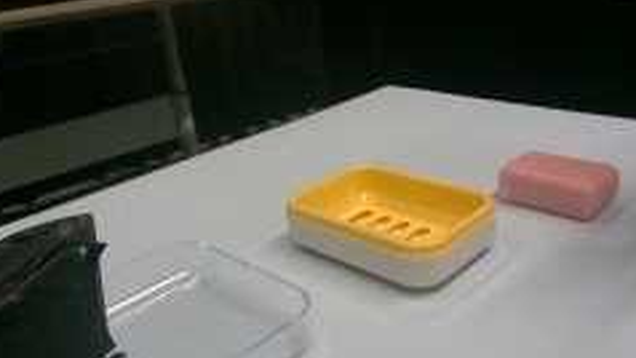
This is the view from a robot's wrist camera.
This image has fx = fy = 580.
**Question:** Distance from the yellow soap dish at pixel 415,223 to the pink soap bar at pixel 559,185 (cm)?
**Answer:** 10.9 cm

**Question:** The pink soap bar, length end to end (cm)?
**Answer:** 8.2 cm

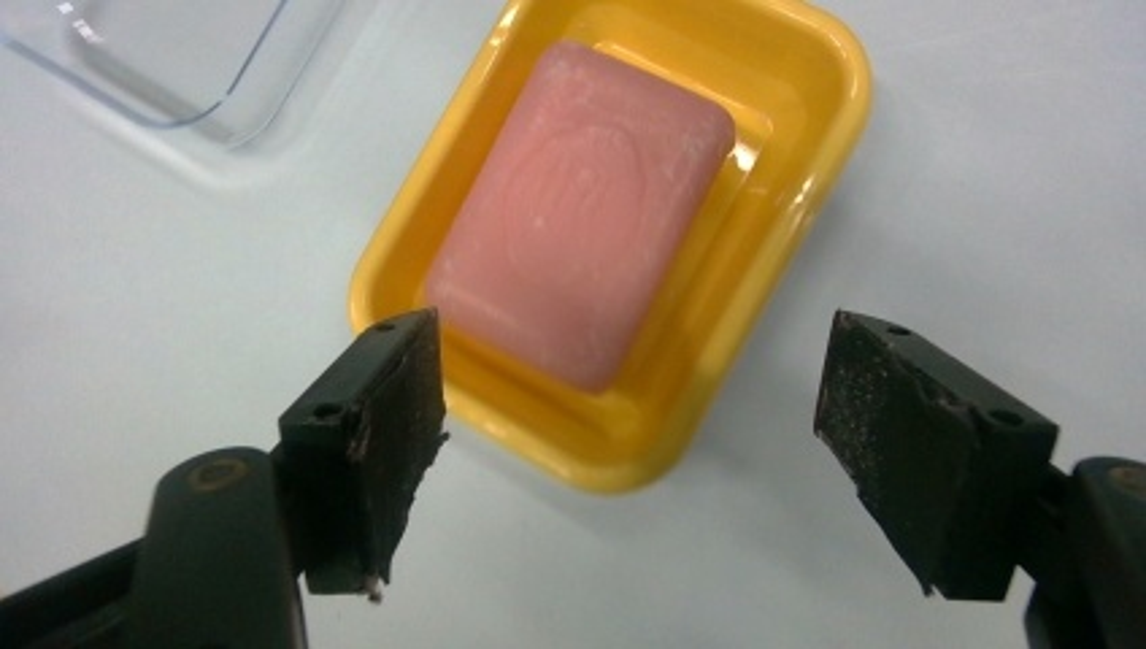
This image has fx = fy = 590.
**Question:** Distance from the pink soap at pixel 614,141 to the yellow dish at pixel 760,55 (cm)?
**Answer:** 5.0 cm

**Question:** The pink soap, length end to end (cm)?
**Answer:** 7.4 cm

